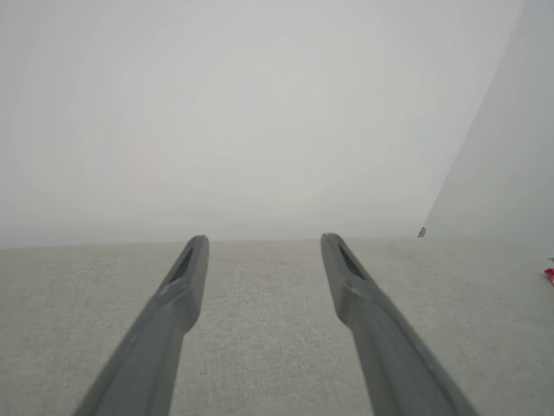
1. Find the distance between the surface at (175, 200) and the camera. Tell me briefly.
I'd say 48.3 centimetres.
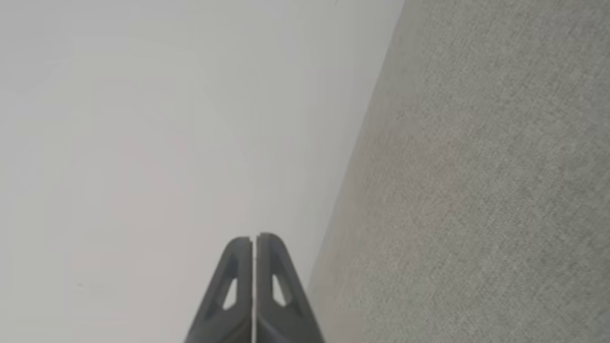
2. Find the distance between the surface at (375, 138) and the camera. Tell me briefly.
I'd say 38.2 centimetres.
